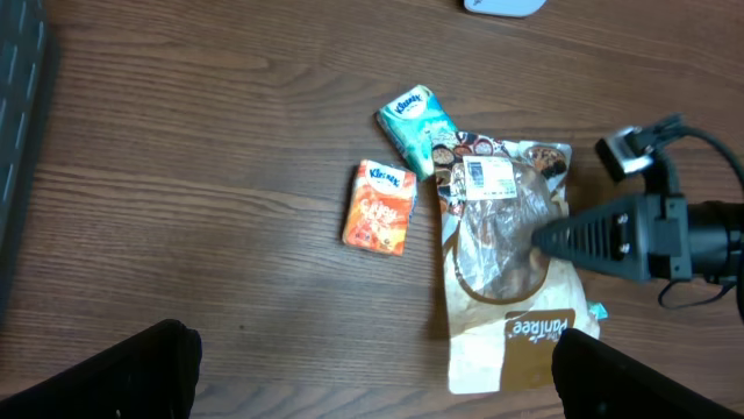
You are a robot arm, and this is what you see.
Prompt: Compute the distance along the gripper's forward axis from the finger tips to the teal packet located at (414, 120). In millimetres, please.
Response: ~268 mm

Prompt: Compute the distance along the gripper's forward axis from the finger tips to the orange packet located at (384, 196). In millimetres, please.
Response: ~221 mm

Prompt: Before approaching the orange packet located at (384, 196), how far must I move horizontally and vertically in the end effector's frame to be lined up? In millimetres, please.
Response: right 9 mm, down 57 mm

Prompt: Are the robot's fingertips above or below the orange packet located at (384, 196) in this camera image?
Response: below

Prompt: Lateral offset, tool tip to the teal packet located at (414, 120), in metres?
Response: right 0.04 m

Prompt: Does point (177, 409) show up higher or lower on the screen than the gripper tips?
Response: lower

